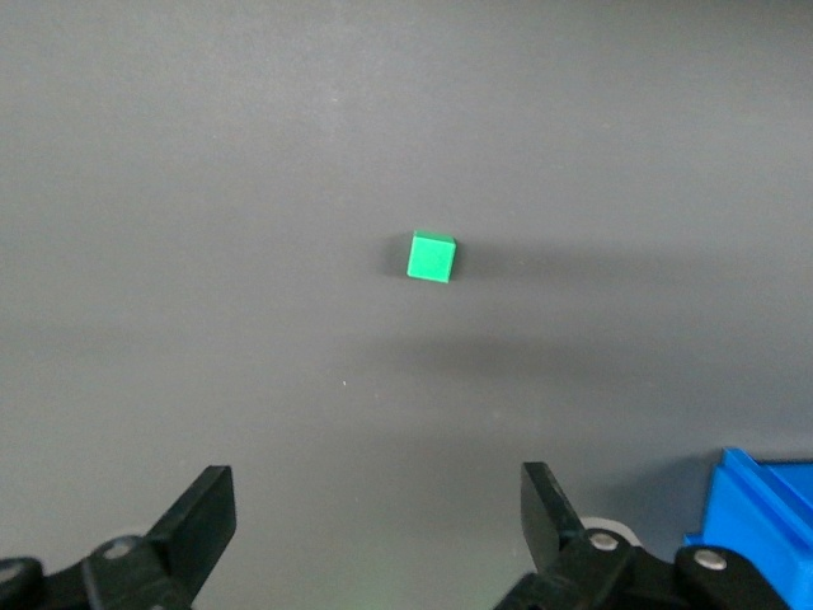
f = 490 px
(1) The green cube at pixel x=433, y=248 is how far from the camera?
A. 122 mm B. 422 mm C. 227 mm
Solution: B
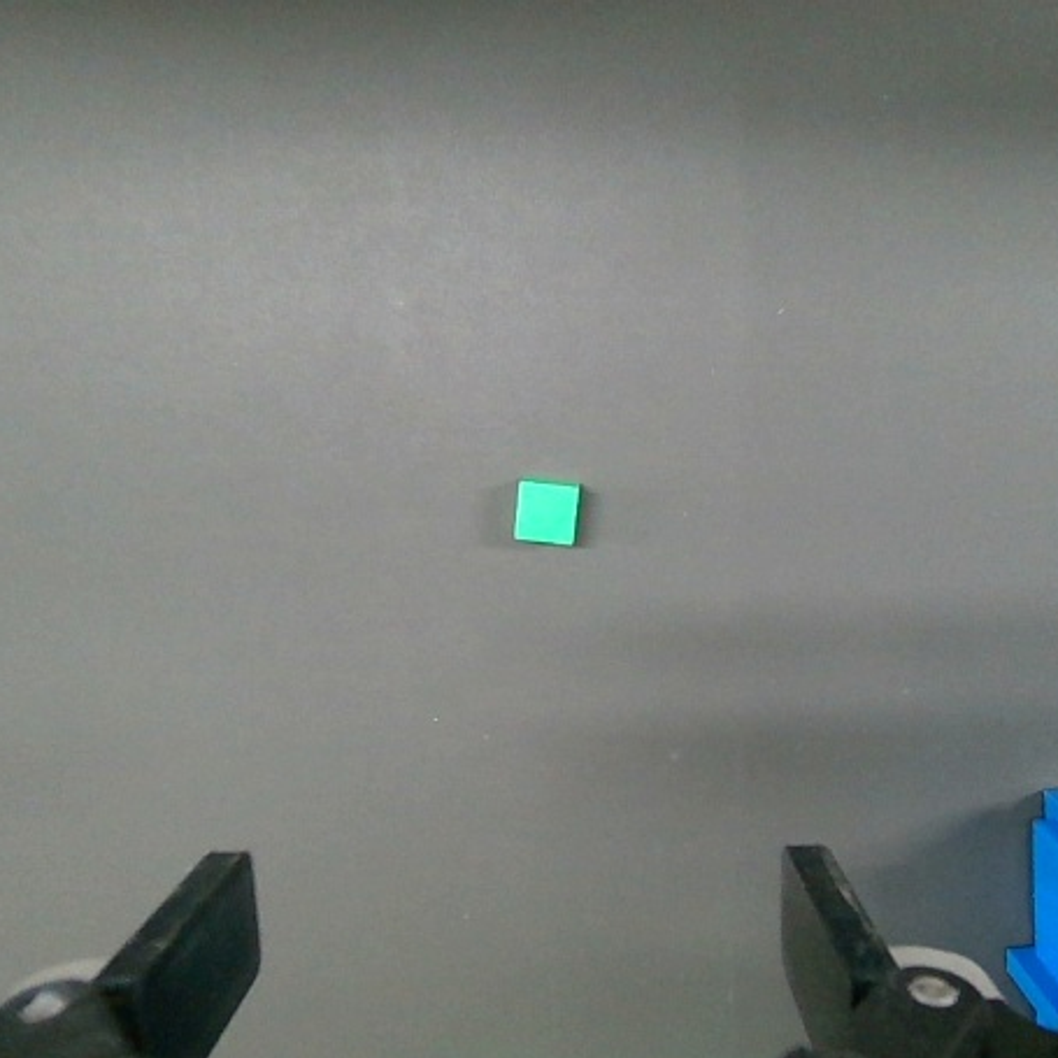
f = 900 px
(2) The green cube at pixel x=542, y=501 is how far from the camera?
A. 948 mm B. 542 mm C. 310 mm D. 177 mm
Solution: B
